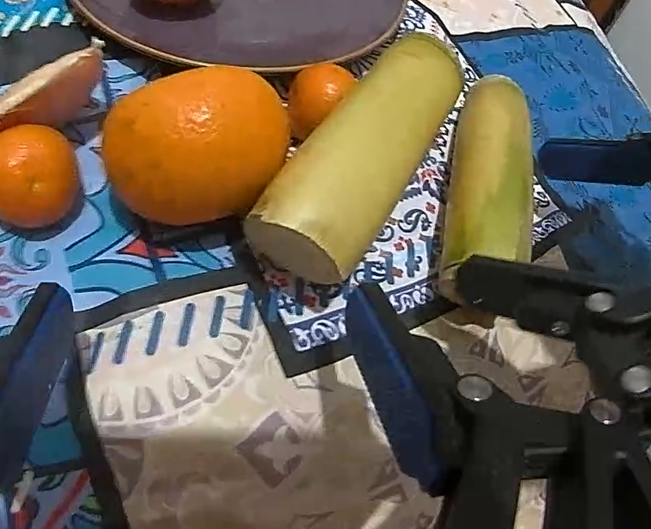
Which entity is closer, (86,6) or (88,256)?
(88,256)

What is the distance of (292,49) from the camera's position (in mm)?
212

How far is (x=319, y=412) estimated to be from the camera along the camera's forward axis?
147mm

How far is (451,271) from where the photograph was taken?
0.163 metres

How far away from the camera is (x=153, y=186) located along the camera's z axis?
0.439 feet

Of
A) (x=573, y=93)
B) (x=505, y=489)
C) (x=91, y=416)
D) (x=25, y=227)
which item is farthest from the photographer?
(x=573, y=93)

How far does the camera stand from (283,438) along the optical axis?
140 millimetres

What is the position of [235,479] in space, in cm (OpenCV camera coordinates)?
(-2.2, 6.4, 13.1)

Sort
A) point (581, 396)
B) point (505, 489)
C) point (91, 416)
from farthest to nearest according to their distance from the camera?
point (581, 396) → point (91, 416) → point (505, 489)

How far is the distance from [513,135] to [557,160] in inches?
1.24

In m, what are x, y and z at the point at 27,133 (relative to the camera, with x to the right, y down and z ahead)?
(-0.098, -0.041, 0.134)

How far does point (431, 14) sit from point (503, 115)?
0.122 meters

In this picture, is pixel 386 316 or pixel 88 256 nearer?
pixel 386 316

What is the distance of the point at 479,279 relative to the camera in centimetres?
14.3

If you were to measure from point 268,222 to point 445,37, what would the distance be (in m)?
0.198

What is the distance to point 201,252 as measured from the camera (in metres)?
0.163

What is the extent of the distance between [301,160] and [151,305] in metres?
0.066

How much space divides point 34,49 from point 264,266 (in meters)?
0.146

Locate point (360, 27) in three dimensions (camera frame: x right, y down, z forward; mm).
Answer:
(22, -118, 227)

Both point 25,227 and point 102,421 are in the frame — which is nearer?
point 102,421

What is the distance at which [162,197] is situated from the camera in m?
0.137

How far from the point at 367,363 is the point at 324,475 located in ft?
0.169

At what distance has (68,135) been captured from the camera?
0.169 metres
